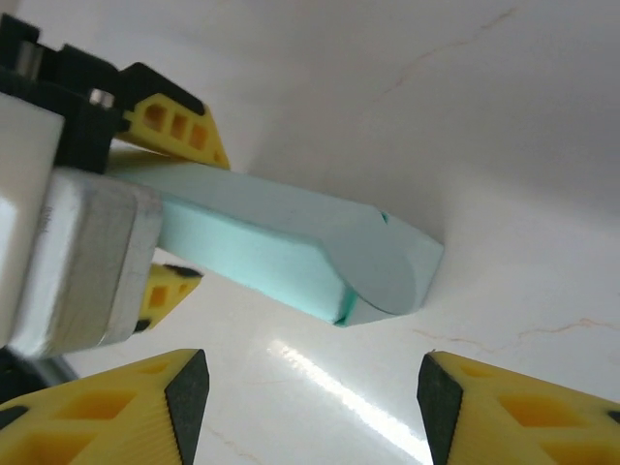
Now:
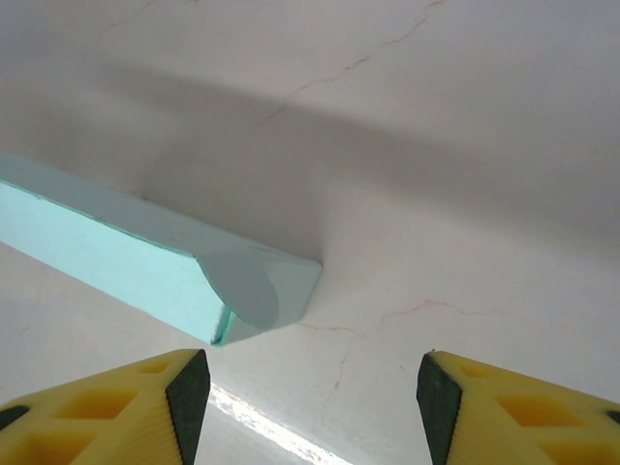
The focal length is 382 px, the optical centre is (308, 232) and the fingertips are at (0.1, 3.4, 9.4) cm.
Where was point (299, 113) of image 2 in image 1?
[421, 85]
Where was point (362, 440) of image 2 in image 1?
out of view
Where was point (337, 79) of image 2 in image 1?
[469, 42]
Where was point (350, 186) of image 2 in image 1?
[480, 169]
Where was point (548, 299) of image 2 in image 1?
out of view
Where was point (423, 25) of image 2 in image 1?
out of view
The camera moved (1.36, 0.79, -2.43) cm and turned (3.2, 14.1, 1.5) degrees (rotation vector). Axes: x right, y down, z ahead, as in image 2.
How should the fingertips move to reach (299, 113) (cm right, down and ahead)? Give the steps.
Same point in image 1: (421, 85)
Lens distortion: small
Without the rotation = (421, 85) rotated by (-3.2, -14.1, -1.5) degrees = (319, 113)
Parallax in x = 319 - 299 = 20 px
Pixels from centre = 319 - 308 = 11 px
Depth = (focal length · move right - pixels from centre · move ahead) / parallax = (382 · 1.36 - 11 · (-2.43)) / 20 = (519.52 - (-26.73)) / 20 = 546.25 / 20 = 27.3 cm
Right of the camera = (x - centre x) · depth / focal length = (299 - 308) · 27.3 / 382 = -0.6 cm
Down from the camera = (y - centre y) · depth / focal length = (113 - 232) · 27.3 / 382 = -8.5 cm
From the fingertips = (right, down, depth) - fingertips = (-0.6, -8.5, 27.3) - (0.1, 3.4, 9.4) = (-0.7, -11.9, 17.9) cm
Is that point where the fingertips would close? no
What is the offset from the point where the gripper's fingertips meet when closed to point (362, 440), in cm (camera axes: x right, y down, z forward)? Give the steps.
Same point in image 1: out of view, so can't triangulate
Depth ≈ 22.7 cm
Right of the camera ≈ 3.3 cm
Down from the camera ≈ 12.5 cm
From the fingertips = (right, down, depth) - fingertips = (3.3, 12.5, 22.7) - (0.1, 3.4, 9.4) = (3.2, 9.1, 13.3) cm
Is that point where the fingertips would close? no
